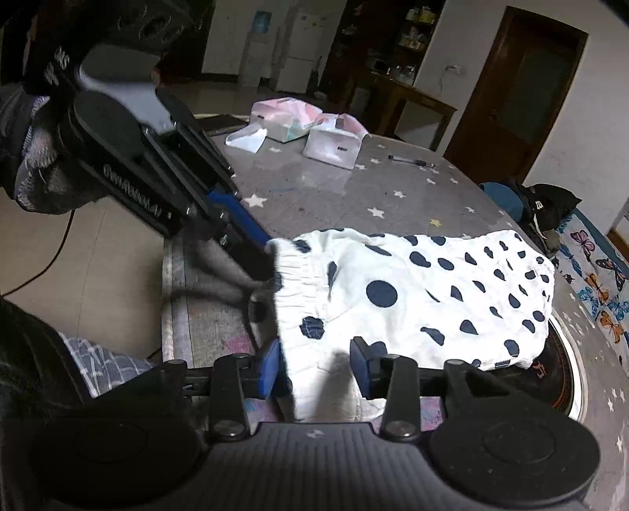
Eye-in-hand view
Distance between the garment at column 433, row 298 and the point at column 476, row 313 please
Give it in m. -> 0.070
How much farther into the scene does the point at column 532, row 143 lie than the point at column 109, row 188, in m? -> 1.607
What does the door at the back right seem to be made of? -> It seems to be made of dark brown wood, with a panel set into it.
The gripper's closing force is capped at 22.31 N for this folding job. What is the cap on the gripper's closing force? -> 22.31 N
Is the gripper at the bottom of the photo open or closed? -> The gripper is open, with a wide gap between its two blue-tipped fingers.
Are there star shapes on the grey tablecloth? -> Yes, the grey tablecloth has small stars printed on it.
